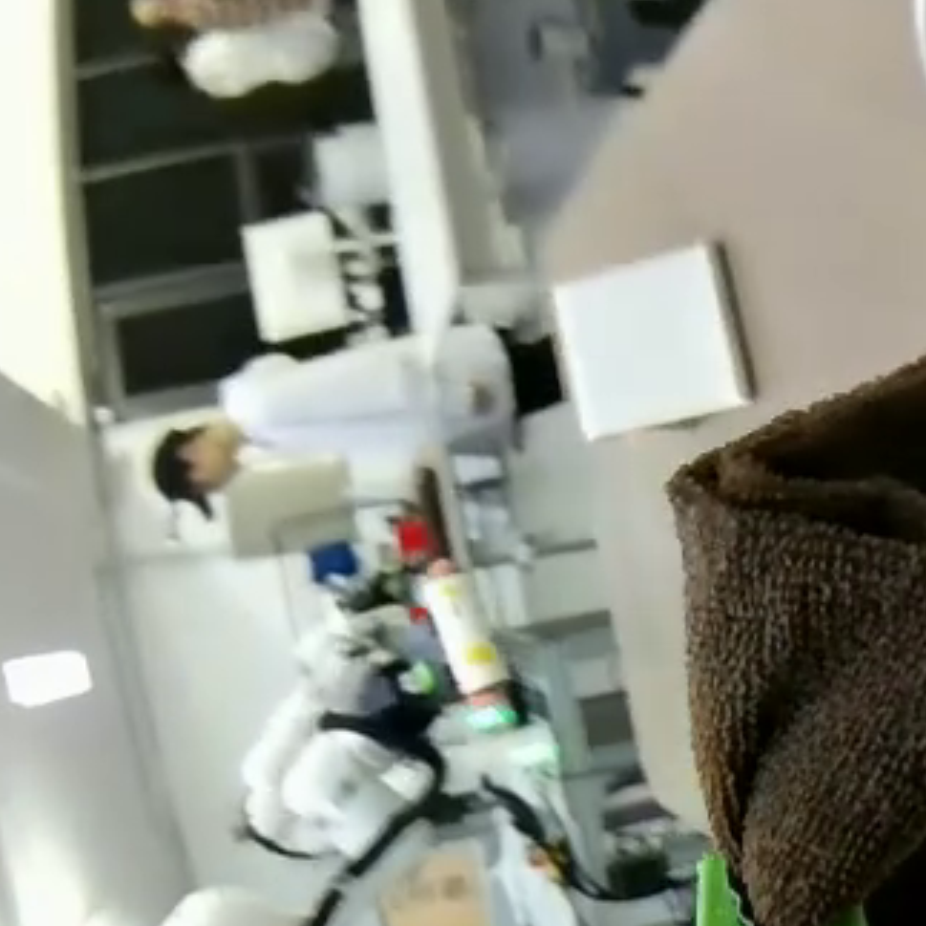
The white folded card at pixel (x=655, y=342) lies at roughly 63.5 centimetres from the camera.
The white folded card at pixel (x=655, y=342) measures 11.9 centimetres across.
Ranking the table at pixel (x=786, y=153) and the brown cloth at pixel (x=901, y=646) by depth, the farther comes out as the table.
